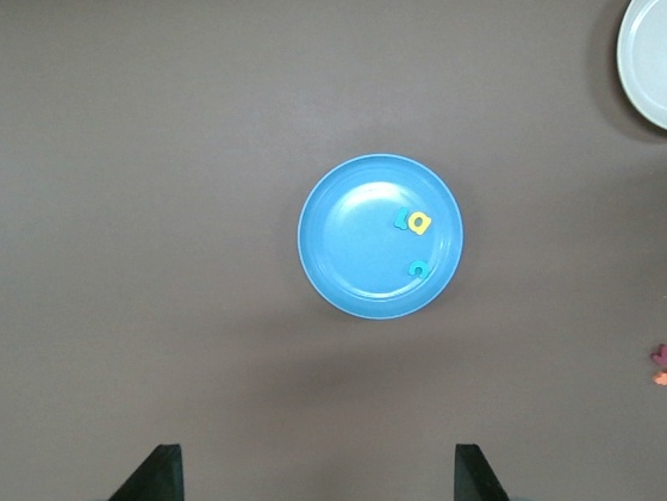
Operator: I'm trying to aim at the blue plate near [381, 235] — tell me the sideways and up/down shift.
Robot: Right: 0.050 m and up: 0.080 m
Operator: Compute the distance along the gripper's forward axis from the finger tips to the blue plate near [381, 235].
Robot: 0.413 m
